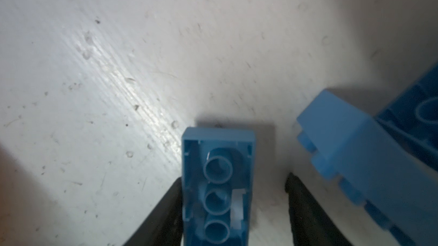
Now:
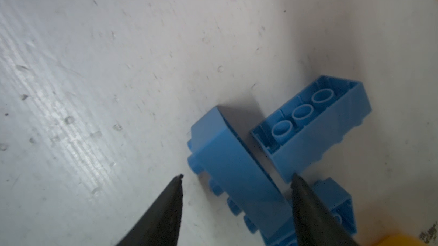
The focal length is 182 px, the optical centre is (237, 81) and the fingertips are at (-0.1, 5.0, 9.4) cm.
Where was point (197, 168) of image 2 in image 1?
[328, 172]
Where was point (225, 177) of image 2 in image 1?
[374, 184]
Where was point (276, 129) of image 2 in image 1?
[424, 112]
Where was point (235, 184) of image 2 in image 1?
[389, 192]
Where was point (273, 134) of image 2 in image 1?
[421, 120]
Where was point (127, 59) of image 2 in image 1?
[217, 52]
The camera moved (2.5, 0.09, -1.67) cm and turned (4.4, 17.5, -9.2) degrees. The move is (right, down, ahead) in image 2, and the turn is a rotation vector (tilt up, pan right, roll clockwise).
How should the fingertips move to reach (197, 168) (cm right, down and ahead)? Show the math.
Same point in image 1: (328, 172)
Lens distortion: small
Corrected for the turn = (328, 172) rotated by (-4.4, -17.5, 9.2) degrees = (253, 190)
Parallax in x = 253 - 197 = 56 px
Pixels from centre = 253 - 237 = 16 px
Depth = (focal length * move right - pixels from centre * move ahead) / parallax = (182 * 2.5 - 16 * (-1.67)) / 56 = (455 - (-26.72)) / 56 = 481.72 / 56 = 8.6 cm
Right of the camera: about -1.9 cm
Down from the camera: about 3.9 cm
Offset = (right, down, depth) - fingertips = (-1.9, 3.9, 8.6) - (-0.1, 5.0, 9.4) = (-1.8, -1.1, -0.8) cm
Is that point where the fingertips would close? maybe
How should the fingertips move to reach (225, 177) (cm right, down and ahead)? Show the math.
Same point in image 1: (374, 184)
Lens distortion: small
Corrected for the turn = (374, 184) rotated by (-4.4, -17.5, 9.2) degrees = (289, 201)
Parallax in x = 289 - 225 = 64 px
Pixels from centre = 289 - 237 = 52 px
Depth = (focal length * move right - pixels from centre * move ahead) / parallax = (182 * 2.5 - 52 * (-1.67)) / 64 = (455 - (-86.84)) / 64 = 541.84 / 64 = 8.5 cm
Right of the camera: about -0.6 cm
Down from the camera: about 4.2 cm
Offset = (right, down, depth) - fingertips = (-0.6, 4.2, 8.5) - (-0.1, 5.0, 9.4) = (-0.5, -0.8, -0.9) cm
Is that point where the fingertips would close? maybe
